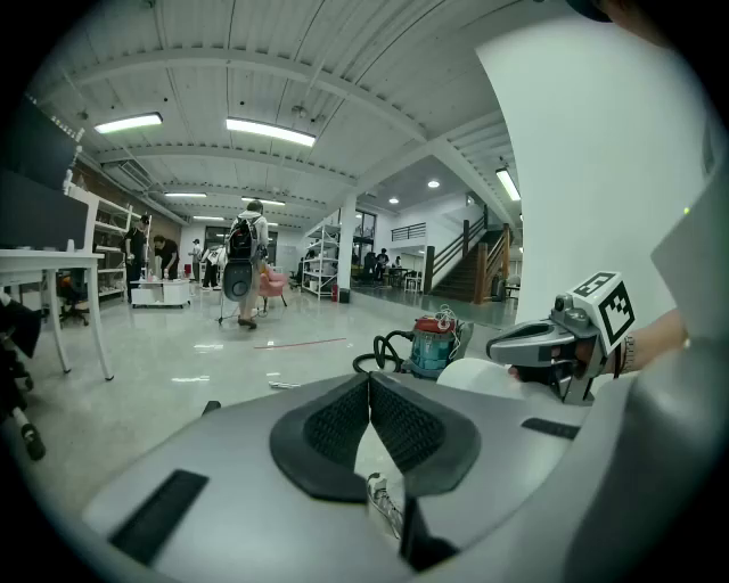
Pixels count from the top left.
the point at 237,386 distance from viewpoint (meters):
0.8
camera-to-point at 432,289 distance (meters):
4.4
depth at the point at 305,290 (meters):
5.4
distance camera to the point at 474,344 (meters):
1.7
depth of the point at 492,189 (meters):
3.0
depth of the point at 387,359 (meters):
1.4
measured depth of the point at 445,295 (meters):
4.0
